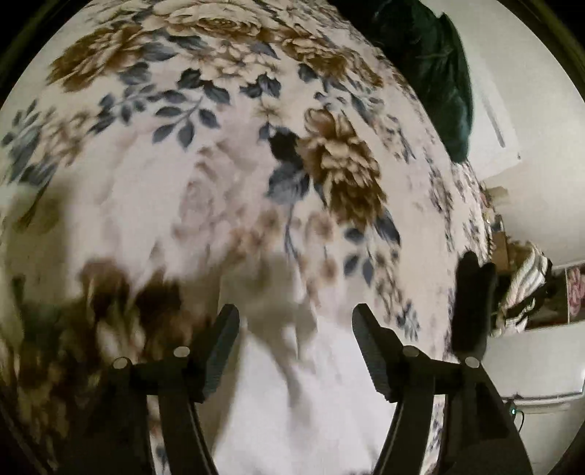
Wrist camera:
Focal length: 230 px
Can you tell how far the spot at (241, 113) is from the camera?
(1) 19.3 cm (2) 2.7 cm (3) 5.1 cm (4) 9.9 cm
(1) 19.3 cm
Taking the spot at (112, 204) as the closer one, how much farther is the spot at (275, 72)?
(1) 1.2 cm (2) 2.5 cm (3) 10.0 cm (4) 5.0 cm
(3) 10.0 cm
How much greater is the camera distance to the spot at (429, 141) than to the spot at (406, 123)?
(1) 2.1 cm (2) 3.4 cm (3) 8.6 cm (4) 5.4 cm
(3) 8.6 cm
The spot at (376, 104) is it farther from camera than the spot at (369, 410)?
(1) No (2) Yes
(2) Yes
